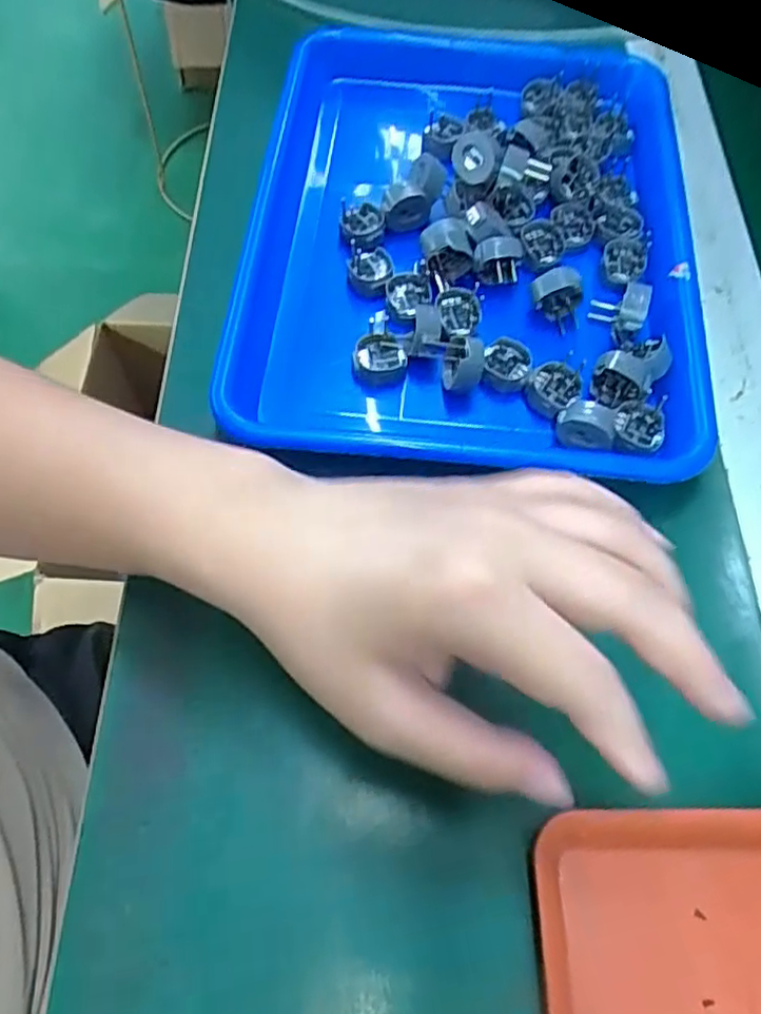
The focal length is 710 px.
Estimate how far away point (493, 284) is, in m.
0.41
